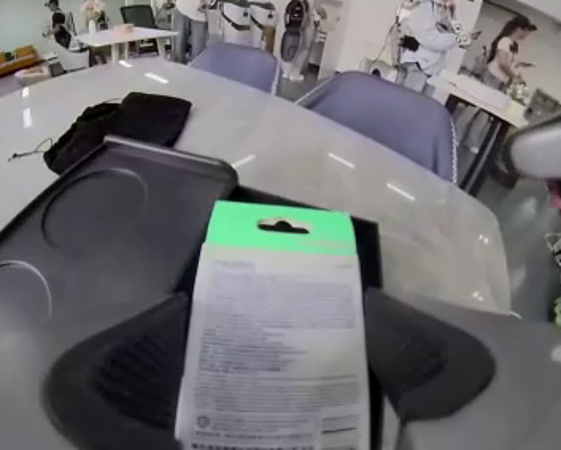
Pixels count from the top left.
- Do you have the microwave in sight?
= Nope
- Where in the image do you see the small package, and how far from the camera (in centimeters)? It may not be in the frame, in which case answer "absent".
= (x=275, y=356), 8.3 cm
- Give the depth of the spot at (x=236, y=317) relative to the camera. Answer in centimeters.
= 8.8
